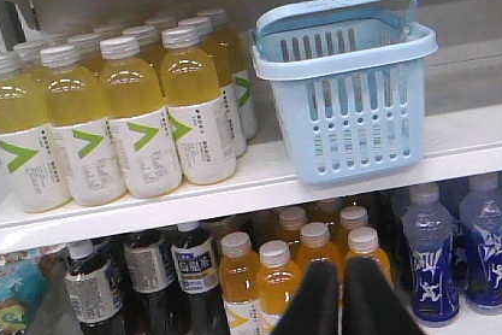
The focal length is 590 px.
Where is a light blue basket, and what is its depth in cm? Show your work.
Position in the image: (340, 58)
Edges: (274, 99), (423, 74)
Size in pixels = √((423 − 274)² + (99 − 74)²) = 151 px
True size ≈ 16.1 cm
Depth = focal length × true size ÷ size in pixels = 590 × 16.1 ÷ 151 = 62.9 cm
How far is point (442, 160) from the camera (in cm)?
71.4
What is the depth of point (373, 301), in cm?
9.7
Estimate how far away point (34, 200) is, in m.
0.69
